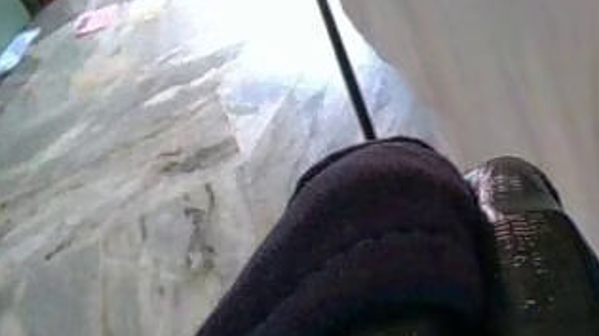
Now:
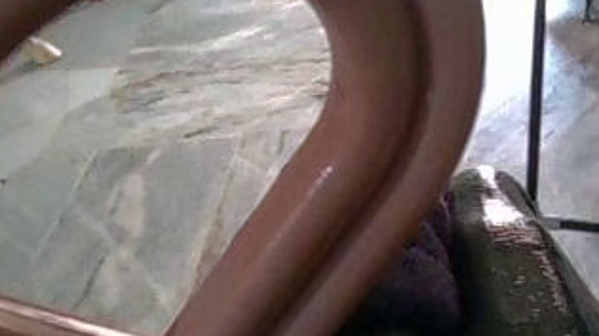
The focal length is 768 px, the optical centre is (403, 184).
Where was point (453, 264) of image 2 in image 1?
on the gripper
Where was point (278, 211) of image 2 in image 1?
moved
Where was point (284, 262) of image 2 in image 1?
moved
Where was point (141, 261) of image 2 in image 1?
out of view
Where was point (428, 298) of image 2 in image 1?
on the gripper
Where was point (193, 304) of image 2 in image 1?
on the gripper
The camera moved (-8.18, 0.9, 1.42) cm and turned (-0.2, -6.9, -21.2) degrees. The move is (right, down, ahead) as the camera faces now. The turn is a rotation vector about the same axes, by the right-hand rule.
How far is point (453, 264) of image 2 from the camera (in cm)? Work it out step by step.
In image 1: it moves with the camera, so can't triangulate
Depth by eye ≈ 7.1 cm
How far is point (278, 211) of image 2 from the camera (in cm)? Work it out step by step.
In image 1: it moved, so can't triangulate
Depth by eye ≈ 6.3 cm
